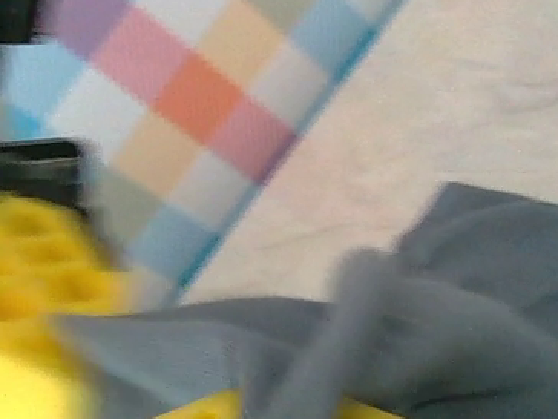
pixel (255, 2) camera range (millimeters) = 731
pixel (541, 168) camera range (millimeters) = 447
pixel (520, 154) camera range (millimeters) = 469
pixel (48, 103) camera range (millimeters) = 679
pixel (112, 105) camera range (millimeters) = 708
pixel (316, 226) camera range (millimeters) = 625
